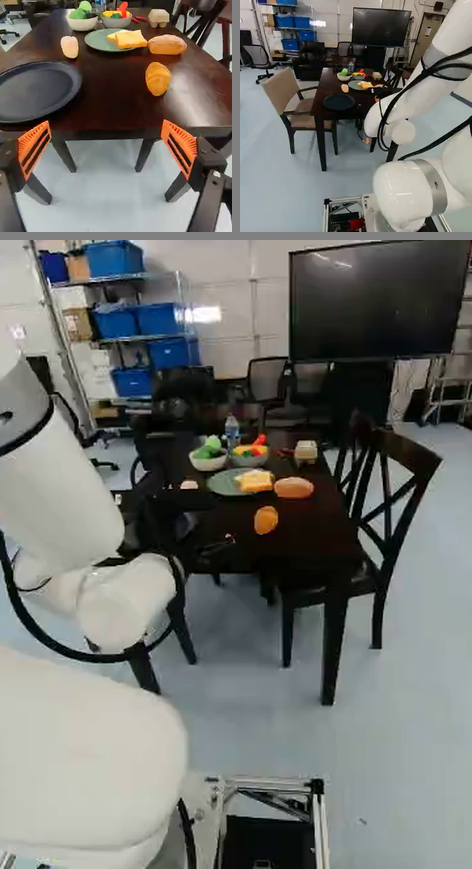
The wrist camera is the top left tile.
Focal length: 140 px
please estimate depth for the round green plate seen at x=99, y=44 59.6 centimetres.
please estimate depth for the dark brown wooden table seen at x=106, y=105 33.1 centimetres.
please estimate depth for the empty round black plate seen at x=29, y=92 36.4 centimetres.
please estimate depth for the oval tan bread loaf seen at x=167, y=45 50.4 centimetres.
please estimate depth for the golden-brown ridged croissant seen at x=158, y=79 35.2 centimetres.
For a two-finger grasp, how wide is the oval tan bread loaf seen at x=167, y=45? 6.8 centimetres.
